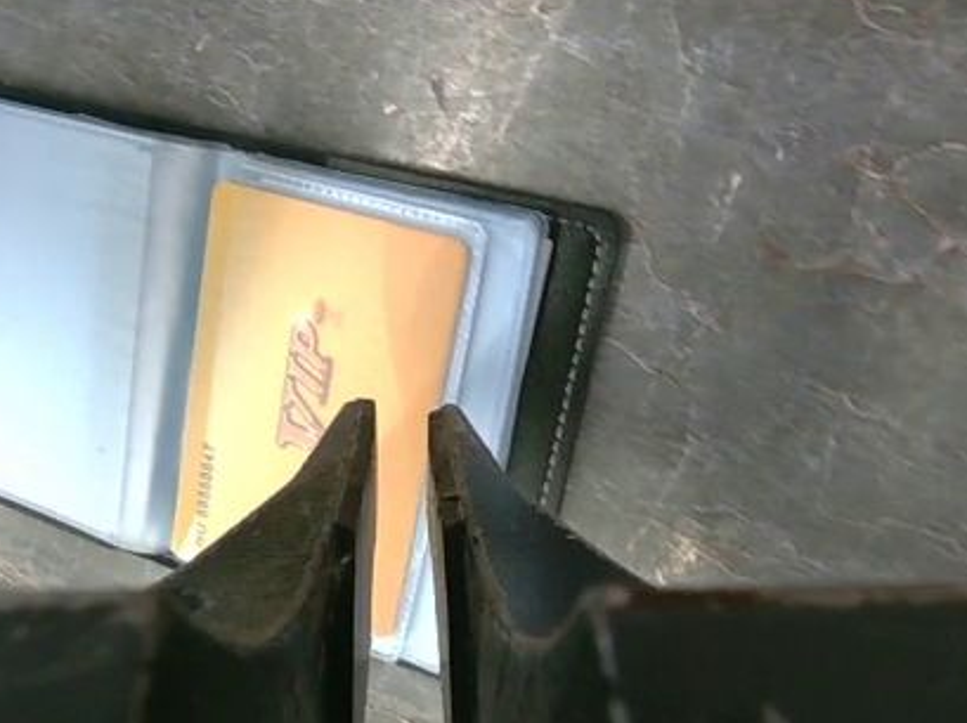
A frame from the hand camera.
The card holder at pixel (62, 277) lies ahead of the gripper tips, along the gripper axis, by 2 inches.
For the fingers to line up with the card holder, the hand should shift 3 inches left.
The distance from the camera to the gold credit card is 7 inches.
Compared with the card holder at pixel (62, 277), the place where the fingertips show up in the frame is lower.
